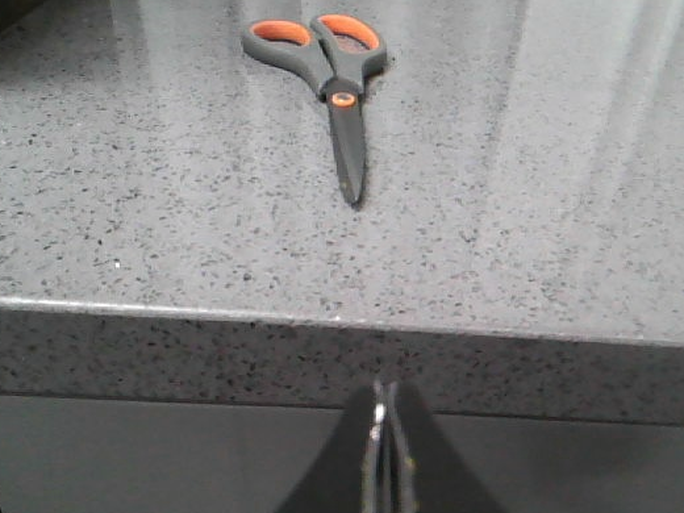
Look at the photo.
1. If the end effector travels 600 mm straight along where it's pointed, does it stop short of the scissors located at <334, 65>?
No
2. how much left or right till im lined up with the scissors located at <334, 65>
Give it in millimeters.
23 mm to the left
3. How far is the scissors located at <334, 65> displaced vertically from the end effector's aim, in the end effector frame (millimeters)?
46 mm up
